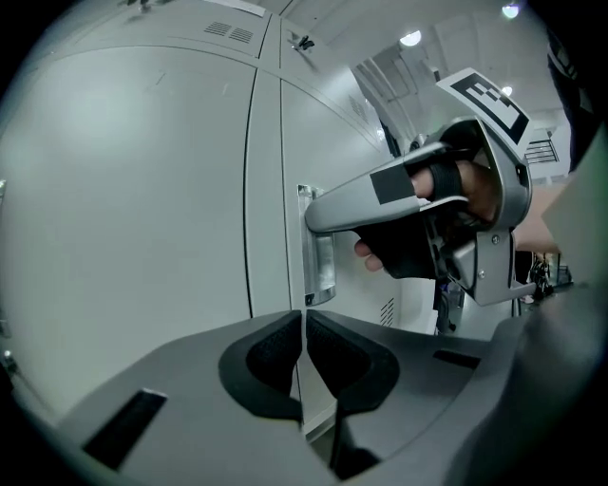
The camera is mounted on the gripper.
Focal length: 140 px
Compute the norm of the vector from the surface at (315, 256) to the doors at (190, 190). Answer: About 0.11 metres
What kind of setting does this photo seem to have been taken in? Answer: Indoors, in a lab or workshop-like room
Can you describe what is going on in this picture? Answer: A wide-angle view looks past a pair of dark-tipped gripper jaws towards a large, pale, flat-fronted cabinet. To the right, a hand is working a second gripper-like device with a black-and-white square marker on it, its tip at a recessed handle. Bright ceiling lights and a cluttered room show in the background.
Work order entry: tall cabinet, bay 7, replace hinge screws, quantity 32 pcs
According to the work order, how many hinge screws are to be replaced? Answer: 32 pcs
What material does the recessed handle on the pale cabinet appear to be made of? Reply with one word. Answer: Metal
